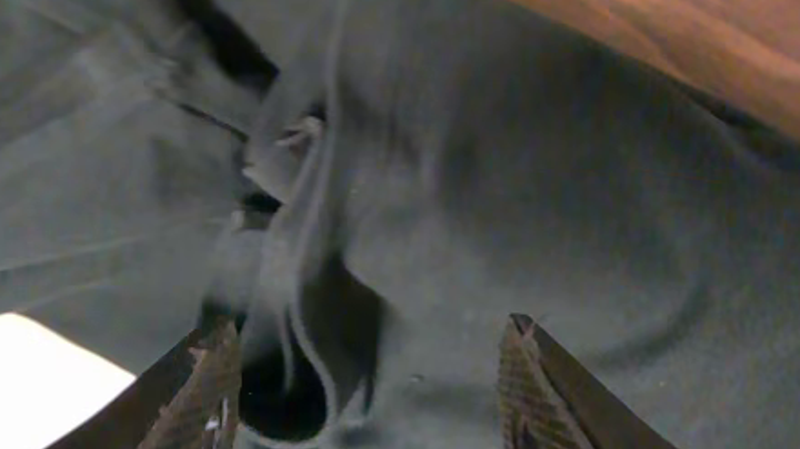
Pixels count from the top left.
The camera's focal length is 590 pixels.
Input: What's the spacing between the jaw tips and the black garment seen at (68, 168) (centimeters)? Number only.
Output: 12.1
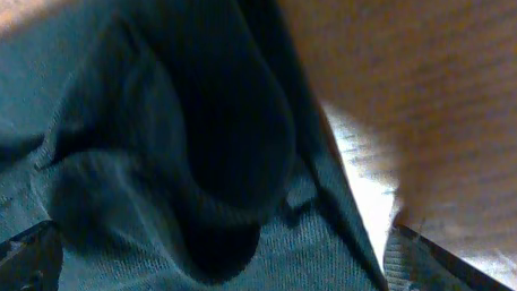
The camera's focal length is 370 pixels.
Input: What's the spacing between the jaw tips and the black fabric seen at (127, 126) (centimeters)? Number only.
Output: 4.2
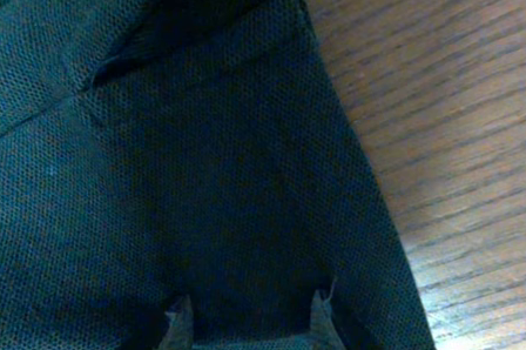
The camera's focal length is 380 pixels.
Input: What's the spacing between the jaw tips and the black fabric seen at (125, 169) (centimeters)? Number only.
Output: 4.8
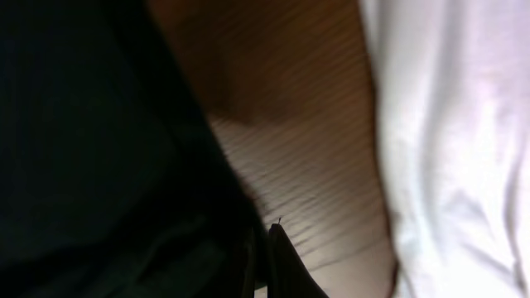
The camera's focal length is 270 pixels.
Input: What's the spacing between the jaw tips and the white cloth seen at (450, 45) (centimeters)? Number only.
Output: 12.6
